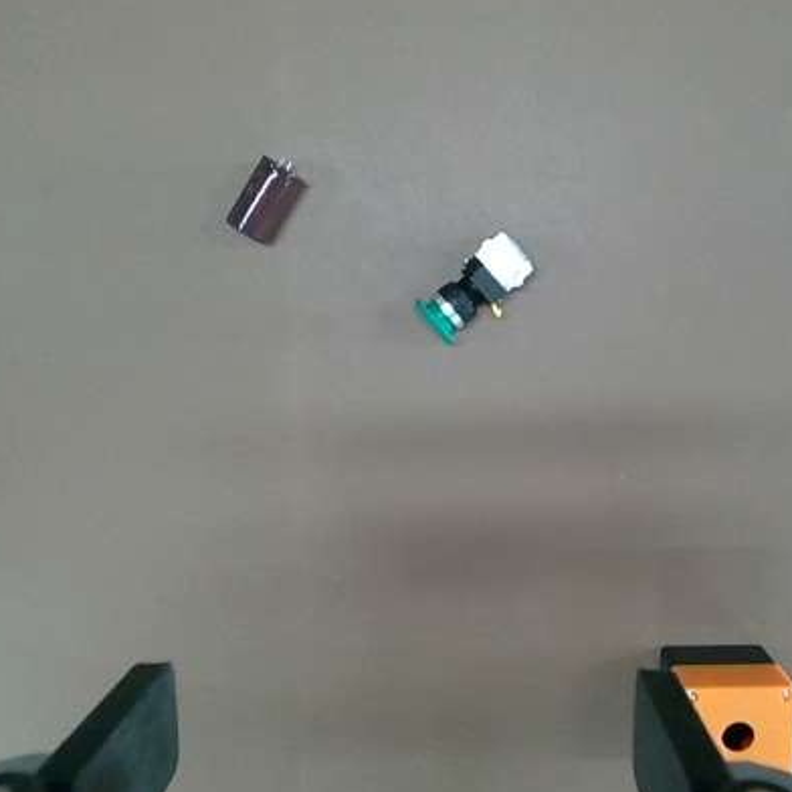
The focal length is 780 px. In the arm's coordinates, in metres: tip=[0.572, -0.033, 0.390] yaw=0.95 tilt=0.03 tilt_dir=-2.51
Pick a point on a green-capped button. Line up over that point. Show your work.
Green-capped button: pixel (469, 291)
Where the gripper would land: (461, 427)
Error right in the image ~ 0.008 m
Error up in the image ~ 0.093 m
Image right, in the arm's axes = (cos(yaw), sin(yaw)) = (cos(0.95), sin(0.95)) = (0.582, 0.813)
Image up, in the arm's axes = (-sin(yaw), cos(yaw)) = (-0.813, 0.582)
Move = error right * image right + error up * image up = 0.008 * (0.582, 0.813) + 0.093 * (-0.813, 0.582) = (-0.071, 0.061) m
Target = tip + move = (0.572, -0.033) + (-0.071, 0.061) = (0.501, 0.028) m
Distance to move = sqrt((-0.071)**2 + 0.061**2) = 0.094 m
Lined up already (within 0.02 m)? 0.094 >= 0.02, so no
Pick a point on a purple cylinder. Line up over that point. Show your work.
Purple cylinder: pixel (267, 199)
Where the gripper would land: (461, 427)
Error right in the image ~ -0.123 m
Error up in the image ~ 0.157 m
Image right, in the arm's axes = (cos(yaw), sin(yaw)) = (cos(0.95), sin(0.95)) = (0.582, 0.813)
Image up, in the arm's axes = (-sin(yaw), cos(yaw)) = (-0.813, 0.582)
Move = error right * image right + error up * image up = -0.123 * (0.582, 0.813) + 0.157 * (-0.813, 0.582) = (-0.199, -0.009) m
Target = tip + move = (0.572, -0.033) + (-0.199, -0.009) = (0.373, -0.042) m
Distance to move = sqrt((-0.199)**2 + (-0.009)**2) = 0.199 m
Lined up already (within 0.02 m)? 0.199 >= 0.02, so no
